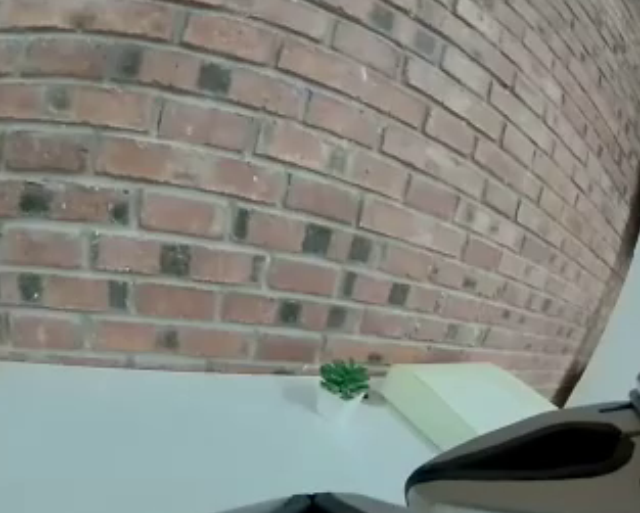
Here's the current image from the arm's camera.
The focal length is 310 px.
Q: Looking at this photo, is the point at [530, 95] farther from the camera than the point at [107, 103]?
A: Yes.
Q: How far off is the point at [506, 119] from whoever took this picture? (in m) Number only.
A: 0.568
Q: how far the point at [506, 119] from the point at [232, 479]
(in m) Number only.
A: 0.743
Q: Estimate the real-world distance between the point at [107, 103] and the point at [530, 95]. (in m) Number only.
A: 0.742
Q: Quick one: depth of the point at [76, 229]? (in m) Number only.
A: 0.336
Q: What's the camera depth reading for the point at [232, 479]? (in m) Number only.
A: 0.244
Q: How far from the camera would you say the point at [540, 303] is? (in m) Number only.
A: 0.761
